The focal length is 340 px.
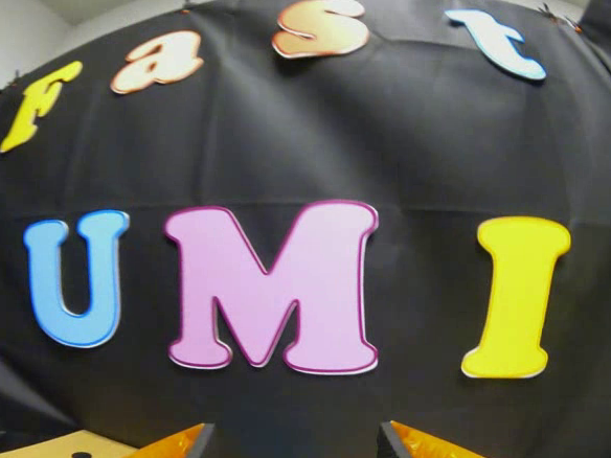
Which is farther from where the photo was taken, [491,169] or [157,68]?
[157,68]

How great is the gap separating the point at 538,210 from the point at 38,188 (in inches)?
38.38

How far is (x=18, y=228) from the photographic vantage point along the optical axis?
56.7 centimetres

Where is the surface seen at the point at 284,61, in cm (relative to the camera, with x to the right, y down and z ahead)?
(-3.6, -36.8, 57.0)

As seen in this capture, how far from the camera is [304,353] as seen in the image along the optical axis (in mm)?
488

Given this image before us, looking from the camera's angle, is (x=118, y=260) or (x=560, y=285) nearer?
(x=560, y=285)

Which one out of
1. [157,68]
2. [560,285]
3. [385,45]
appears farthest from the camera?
[157,68]

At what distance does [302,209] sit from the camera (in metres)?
0.508

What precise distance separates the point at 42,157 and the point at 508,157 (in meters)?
0.938

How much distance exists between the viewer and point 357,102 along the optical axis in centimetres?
52.3

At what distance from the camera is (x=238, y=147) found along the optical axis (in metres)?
0.541

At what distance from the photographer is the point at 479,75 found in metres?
0.495

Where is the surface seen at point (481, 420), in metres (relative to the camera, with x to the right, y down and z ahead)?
(0.317, 0.362, 0.437)

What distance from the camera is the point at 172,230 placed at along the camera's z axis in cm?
53.6

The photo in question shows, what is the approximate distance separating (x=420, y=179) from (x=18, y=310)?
901 mm

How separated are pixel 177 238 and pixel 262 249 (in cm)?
14.9

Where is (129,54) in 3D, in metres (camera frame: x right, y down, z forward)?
(-0.415, -0.510, 0.640)

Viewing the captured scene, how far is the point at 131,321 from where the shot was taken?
540 millimetres

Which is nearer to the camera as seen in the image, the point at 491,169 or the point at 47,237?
the point at 491,169

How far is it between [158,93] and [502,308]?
0.763m

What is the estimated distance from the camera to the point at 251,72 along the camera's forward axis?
1.888 ft

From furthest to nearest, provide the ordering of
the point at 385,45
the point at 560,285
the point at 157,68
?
1. the point at 157,68
2. the point at 385,45
3. the point at 560,285

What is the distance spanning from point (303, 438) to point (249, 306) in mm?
297
